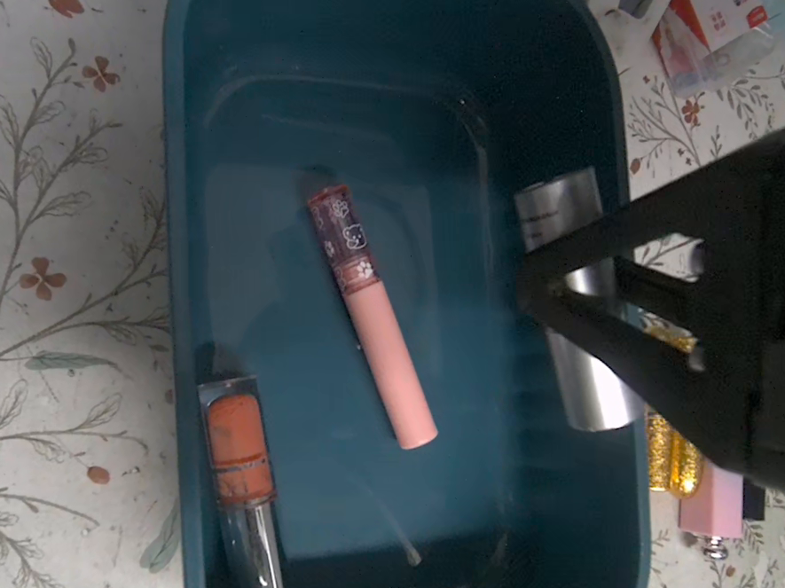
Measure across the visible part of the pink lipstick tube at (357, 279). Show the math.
True size ≈ 10.2 cm
Edge pixels: (324, 189), (419, 445)
Apparent size = √((419 - 324)² + (445 - 189)²) = 273 px
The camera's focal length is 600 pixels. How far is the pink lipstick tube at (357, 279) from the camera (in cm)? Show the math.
Depth = focal length · true size / apparent size = 600 · 10.2 / 273 = 22.4 cm
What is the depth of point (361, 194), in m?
0.25
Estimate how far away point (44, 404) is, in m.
0.21
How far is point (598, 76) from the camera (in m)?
0.22
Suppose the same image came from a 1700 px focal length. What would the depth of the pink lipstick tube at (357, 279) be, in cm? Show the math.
Depth = focal length · true size / apparent size = 1700 · 10.2 / 273 = 63.5 cm
